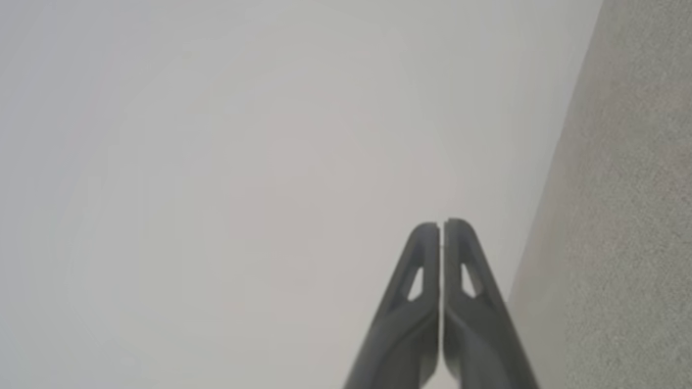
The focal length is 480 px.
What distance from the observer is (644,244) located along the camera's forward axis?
0.760ft

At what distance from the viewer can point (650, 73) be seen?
0.239 meters

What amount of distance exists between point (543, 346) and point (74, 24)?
1.826ft

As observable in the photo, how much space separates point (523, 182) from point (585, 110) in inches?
11.53

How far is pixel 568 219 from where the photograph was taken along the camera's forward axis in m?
0.345

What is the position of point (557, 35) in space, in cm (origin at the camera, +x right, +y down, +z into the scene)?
(24.5, -18.4, 51.9)

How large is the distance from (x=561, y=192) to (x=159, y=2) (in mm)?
439

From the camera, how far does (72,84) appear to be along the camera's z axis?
1.894 ft

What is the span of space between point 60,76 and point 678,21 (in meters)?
0.599

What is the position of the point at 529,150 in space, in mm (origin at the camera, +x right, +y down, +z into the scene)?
(238, -56, 597)

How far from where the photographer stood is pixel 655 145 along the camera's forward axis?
8.99 inches

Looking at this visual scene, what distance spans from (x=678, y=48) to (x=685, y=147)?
5.3 centimetres

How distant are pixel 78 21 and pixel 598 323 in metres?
0.565

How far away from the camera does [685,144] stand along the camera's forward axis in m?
0.202

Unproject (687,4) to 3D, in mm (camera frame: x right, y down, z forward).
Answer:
(169, -94, 208)

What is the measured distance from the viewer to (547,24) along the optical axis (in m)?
0.513

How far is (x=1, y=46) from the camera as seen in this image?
56.0 cm

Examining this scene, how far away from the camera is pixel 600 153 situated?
298mm
